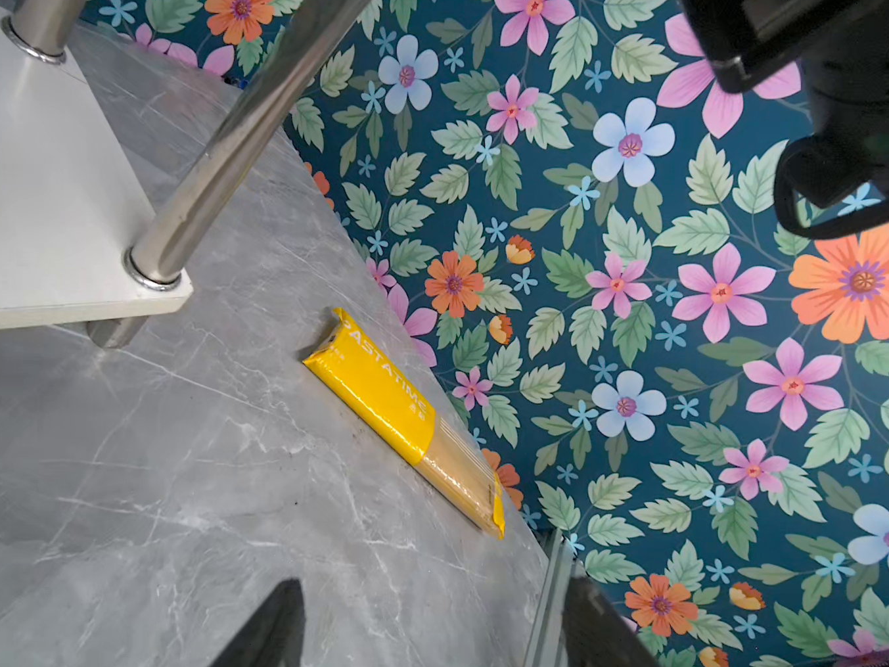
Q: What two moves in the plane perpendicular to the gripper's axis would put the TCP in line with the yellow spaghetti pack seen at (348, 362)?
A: 83mm to the left and 110mm down
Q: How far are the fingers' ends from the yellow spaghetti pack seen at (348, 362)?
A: 344mm
